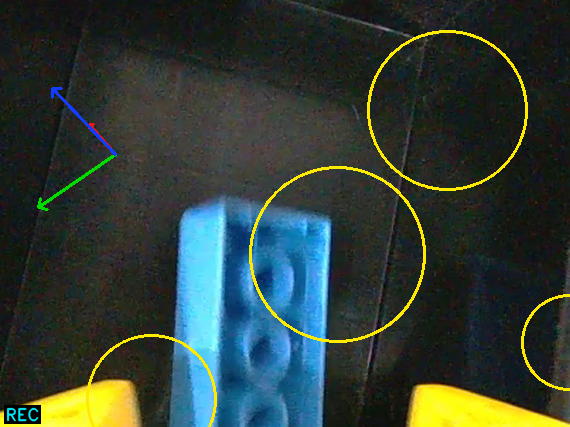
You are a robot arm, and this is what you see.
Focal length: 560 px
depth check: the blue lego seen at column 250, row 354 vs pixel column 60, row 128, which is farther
Pixel column 60, row 128.
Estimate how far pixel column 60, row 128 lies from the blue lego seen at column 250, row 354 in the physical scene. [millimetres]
78 millimetres.
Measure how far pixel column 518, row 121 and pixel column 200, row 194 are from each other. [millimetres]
81 millimetres.
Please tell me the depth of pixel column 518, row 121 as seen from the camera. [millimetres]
114 millimetres.
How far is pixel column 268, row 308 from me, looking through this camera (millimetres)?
127 millimetres.
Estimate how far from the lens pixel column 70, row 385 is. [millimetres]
137 millimetres.
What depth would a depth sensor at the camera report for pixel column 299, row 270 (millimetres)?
130 millimetres.
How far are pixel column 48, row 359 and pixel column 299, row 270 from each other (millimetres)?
68 millimetres.
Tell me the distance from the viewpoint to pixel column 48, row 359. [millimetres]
137 millimetres.
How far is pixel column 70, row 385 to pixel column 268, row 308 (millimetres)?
56 millimetres.
